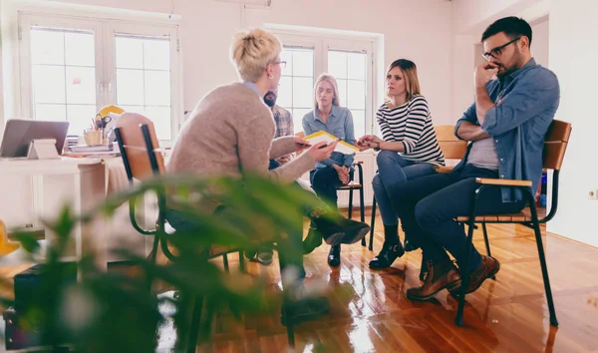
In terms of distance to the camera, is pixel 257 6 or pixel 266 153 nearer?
pixel 266 153

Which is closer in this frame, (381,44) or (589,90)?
(589,90)

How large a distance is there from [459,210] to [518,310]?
0.58m

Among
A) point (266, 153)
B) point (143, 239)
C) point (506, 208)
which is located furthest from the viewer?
point (506, 208)

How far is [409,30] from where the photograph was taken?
4750 mm

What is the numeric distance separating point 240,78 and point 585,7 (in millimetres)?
3041

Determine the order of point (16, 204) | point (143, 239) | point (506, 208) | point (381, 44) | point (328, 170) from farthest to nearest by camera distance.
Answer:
point (381, 44), point (16, 204), point (328, 170), point (506, 208), point (143, 239)

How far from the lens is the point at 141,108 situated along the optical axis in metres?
4.06

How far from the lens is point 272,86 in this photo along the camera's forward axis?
1.66 meters

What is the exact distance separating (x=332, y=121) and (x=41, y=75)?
110 inches

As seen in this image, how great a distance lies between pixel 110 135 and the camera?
7.64 ft

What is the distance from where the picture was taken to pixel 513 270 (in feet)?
7.92

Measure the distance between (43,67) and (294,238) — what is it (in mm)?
4366

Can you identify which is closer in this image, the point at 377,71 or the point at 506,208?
the point at 506,208

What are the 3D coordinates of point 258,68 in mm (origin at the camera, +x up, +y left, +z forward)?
(416, 155, 1547)

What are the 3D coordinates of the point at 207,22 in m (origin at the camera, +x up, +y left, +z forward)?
(1.53, 0.90, 3.99)

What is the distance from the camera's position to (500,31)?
171 cm

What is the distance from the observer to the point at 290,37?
4.53 meters

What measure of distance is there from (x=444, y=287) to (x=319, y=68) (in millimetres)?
3388

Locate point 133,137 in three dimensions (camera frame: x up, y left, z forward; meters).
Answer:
(0.15, 0.62, 1.49)

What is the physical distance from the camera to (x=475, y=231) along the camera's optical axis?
3.53 m

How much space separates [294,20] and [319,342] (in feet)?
14.6

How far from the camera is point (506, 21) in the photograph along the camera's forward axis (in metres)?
1.70
